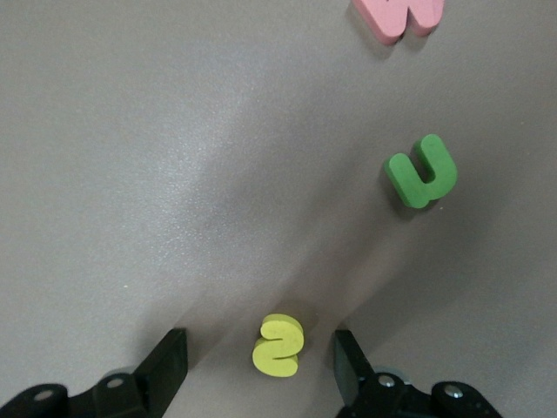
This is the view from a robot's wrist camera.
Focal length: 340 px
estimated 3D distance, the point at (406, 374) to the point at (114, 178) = 0.153 m
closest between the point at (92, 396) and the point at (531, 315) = the point at (92, 396)
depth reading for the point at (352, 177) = 0.142 m
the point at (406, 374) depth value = 0.148 m
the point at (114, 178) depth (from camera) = 0.143 m
